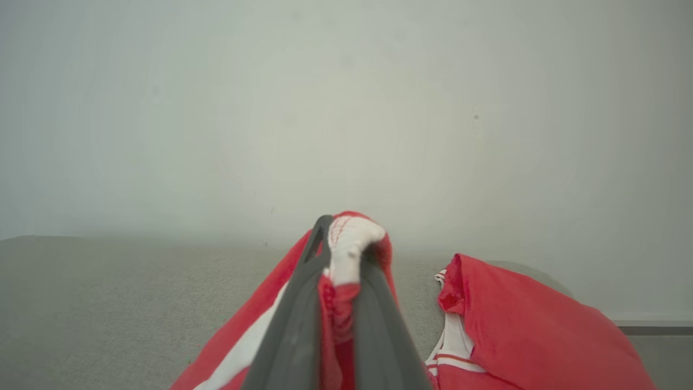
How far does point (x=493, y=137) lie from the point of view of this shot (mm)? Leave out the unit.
462

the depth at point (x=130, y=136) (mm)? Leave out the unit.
522

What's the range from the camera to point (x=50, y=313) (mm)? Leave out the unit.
316

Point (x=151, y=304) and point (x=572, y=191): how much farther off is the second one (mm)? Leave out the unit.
152

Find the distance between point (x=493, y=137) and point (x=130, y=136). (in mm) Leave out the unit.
697

